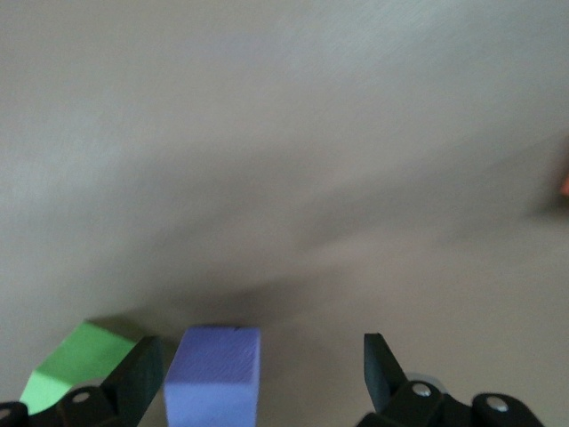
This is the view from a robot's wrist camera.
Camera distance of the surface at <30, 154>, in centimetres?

23.5 cm.

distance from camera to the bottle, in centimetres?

This photo doesn't show any bottle.

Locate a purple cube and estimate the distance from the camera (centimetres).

<213, 378>, 22.5 cm

